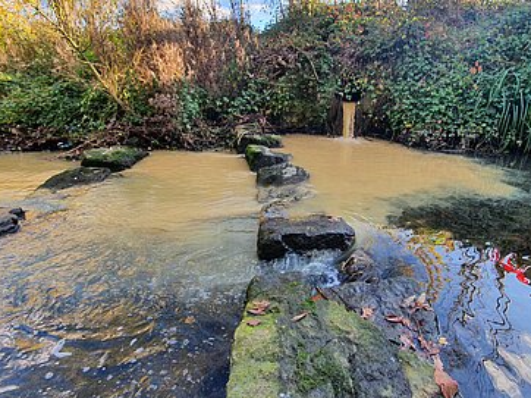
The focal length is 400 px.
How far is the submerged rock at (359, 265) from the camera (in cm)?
314.1
